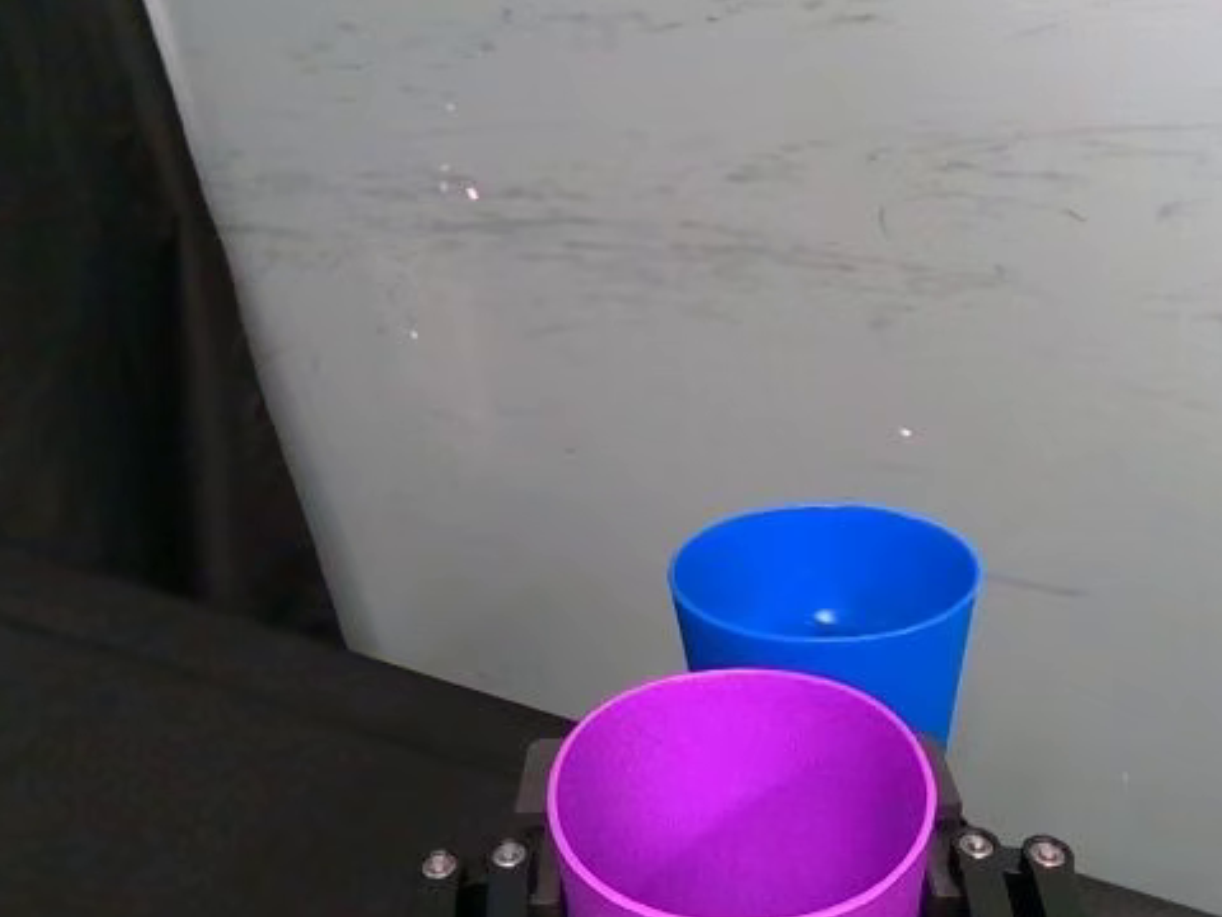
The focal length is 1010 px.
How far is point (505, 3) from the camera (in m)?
0.65
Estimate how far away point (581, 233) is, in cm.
68.6
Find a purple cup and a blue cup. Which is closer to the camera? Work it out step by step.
Purple cup: pixel (739, 813), depth: about 16.3 cm
Blue cup: pixel (856, 597), depth: about 23.6 cm
Comparison: 16.3 < 23.6
Closer: purple cup
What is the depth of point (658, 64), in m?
0.61
